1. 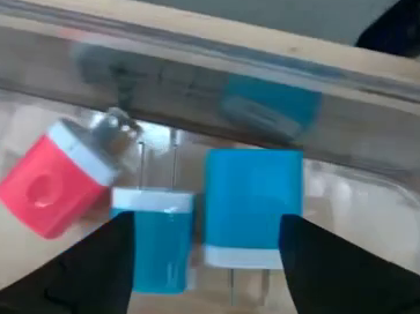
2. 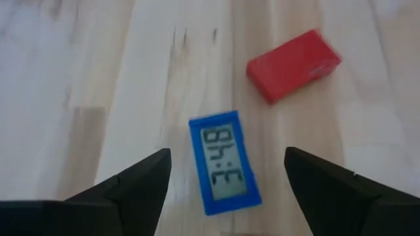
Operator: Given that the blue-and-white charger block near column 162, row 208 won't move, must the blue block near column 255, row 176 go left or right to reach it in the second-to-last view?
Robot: left
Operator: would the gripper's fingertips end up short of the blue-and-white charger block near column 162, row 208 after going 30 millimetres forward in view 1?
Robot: no
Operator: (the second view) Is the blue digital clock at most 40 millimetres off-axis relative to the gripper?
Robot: yes
